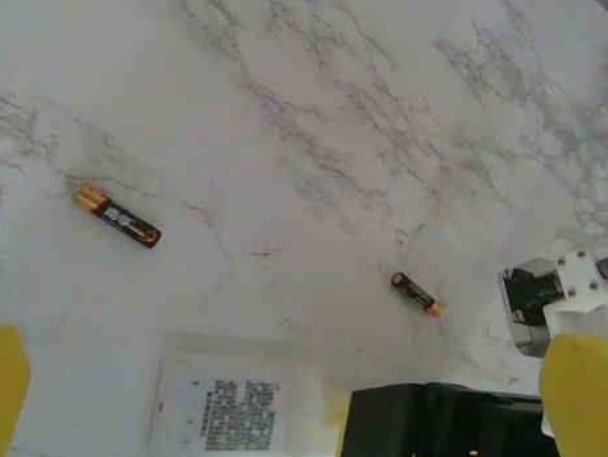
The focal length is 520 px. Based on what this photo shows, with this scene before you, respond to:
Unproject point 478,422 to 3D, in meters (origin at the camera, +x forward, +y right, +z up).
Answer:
(0.218, 0.071, -0.079)

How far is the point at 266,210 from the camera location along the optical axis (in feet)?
0.938

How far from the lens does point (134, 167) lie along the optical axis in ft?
0.800

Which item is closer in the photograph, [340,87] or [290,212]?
[290,212]

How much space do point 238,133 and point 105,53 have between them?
7.9 centimetres

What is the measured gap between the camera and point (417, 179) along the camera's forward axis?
0.357 metres

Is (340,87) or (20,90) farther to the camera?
(340,87)

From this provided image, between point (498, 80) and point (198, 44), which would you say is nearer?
point (198, 44)

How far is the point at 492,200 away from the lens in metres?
0.405

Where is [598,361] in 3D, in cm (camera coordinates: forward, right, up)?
(8.3, 4.5, -2.0)

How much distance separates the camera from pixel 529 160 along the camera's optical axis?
17.21 inches

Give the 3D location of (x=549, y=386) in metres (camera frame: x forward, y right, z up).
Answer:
(0.097, 0.044, -0.028)

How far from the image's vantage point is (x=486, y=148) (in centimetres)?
40.4

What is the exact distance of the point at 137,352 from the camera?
0.791 feet

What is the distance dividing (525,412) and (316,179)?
0.162m

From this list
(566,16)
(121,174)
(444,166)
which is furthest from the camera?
(566,16)

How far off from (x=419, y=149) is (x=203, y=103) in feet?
0.535

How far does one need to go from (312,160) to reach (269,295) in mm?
84

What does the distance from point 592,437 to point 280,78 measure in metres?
0.250

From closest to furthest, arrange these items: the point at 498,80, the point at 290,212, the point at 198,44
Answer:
the point at 198,44, the point at 290,212, the point at 498,80

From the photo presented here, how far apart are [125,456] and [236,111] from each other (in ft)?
0.585

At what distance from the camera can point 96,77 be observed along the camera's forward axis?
0.772 ft

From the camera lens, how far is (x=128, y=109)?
243mm
